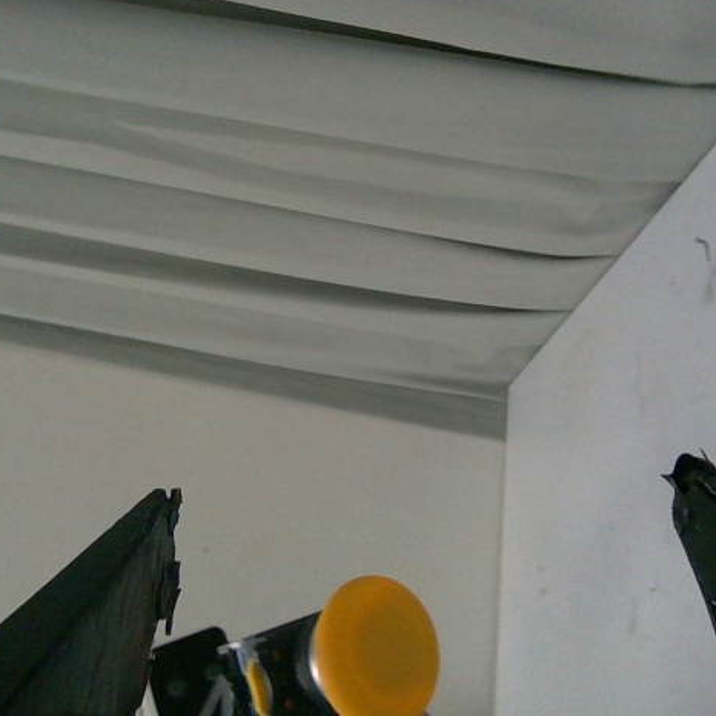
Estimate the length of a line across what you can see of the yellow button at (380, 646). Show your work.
Actual span ≈ 3.7 cm
Edge pixels: (314, 646), (437, 646)
Apparent span = 437 − 314 = 123 px
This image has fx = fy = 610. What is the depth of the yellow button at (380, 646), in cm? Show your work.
Distance from the camera = focal length × actual span ÷ apparent span = 610 × 3.7 ÷ 123 = 18.3 cm
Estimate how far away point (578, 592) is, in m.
0.636
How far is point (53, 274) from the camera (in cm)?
74.6
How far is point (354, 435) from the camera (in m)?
0.922
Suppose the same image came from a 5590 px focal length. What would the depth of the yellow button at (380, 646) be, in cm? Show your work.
Distance from the camera = focal length × actual span ÷ apparent span = 5590 × 3.7 ÷ 123 = 168.2 cm
